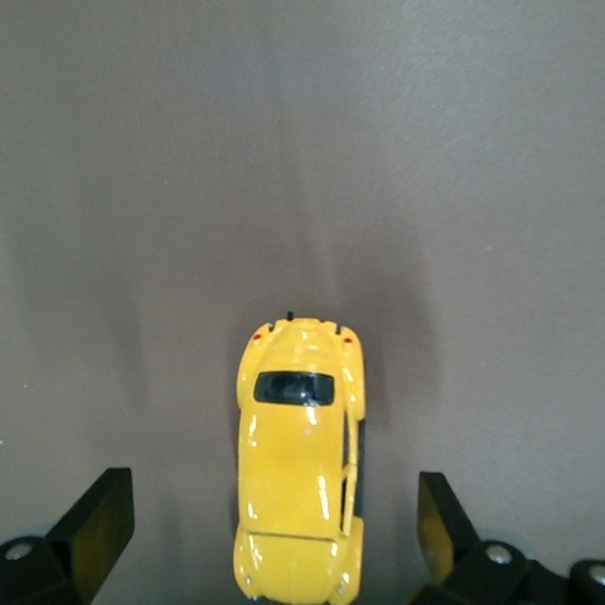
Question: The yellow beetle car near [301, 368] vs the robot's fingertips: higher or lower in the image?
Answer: higher

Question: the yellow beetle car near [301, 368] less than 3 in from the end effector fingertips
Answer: yes

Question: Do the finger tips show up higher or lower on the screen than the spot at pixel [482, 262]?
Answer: lower

